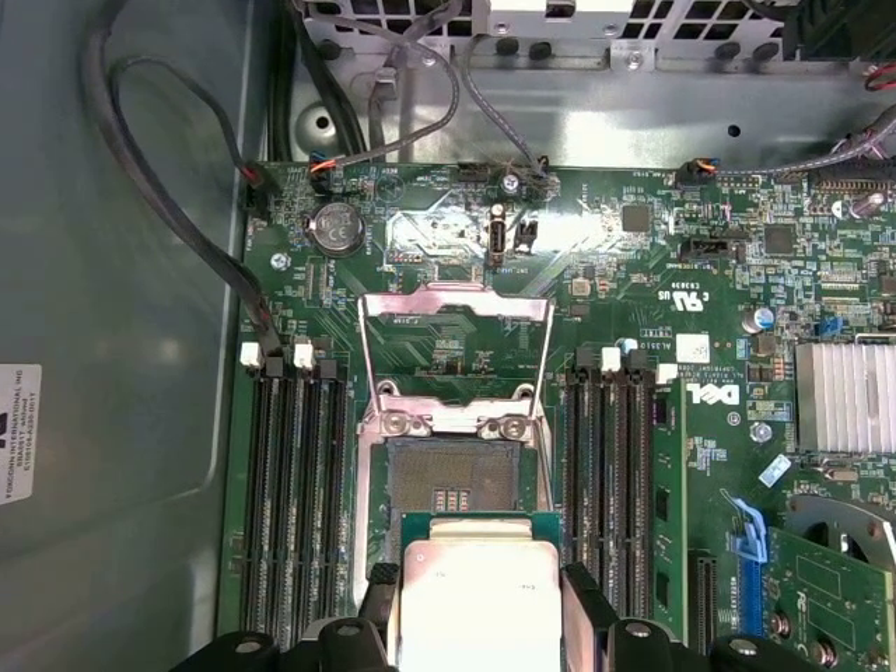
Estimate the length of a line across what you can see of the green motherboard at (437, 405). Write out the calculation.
Physical span ≈ 22.6 cm
Endpoints: (233, 397), (798, 420)
Apparent span = √((798 - 233)² + (420 - 397)²) = 565 px
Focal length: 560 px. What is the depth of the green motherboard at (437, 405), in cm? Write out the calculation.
Distance = focal length · physical span / apparent span = 560 · 22.6 / 565 = 22.4 cm
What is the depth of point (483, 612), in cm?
13.8
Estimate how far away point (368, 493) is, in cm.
21.7
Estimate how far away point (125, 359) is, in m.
0.157
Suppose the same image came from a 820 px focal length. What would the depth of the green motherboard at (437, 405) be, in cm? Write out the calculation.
Distance = focal length · physical span / apparent span = 820 · 22.6 / 565 = 32.8 cm
